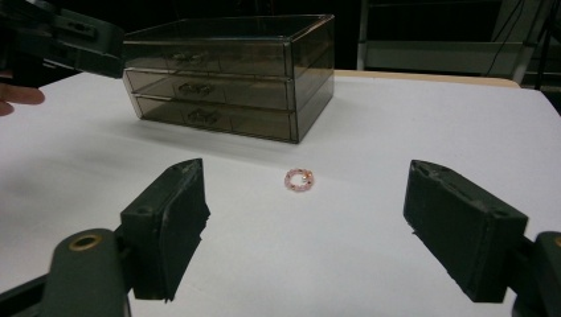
The point at (532, 127) has a depth from the camera of 28.6 cm.
The point at (238, 86) has a depth from the camera of 29.0 cm.
The point at (373, 64) has a depth from the camera of 174.1 cm.
The point at (318, 279) has a depth from the camera of 17.1 cm.
The point at (287, 284) has a depth from the camera of 17.0 cm.
The point at (434, 275) has a depth from the camera of 16.6 cm.
The distance between the lens and the point at (262, 275) is 17.6 cm.
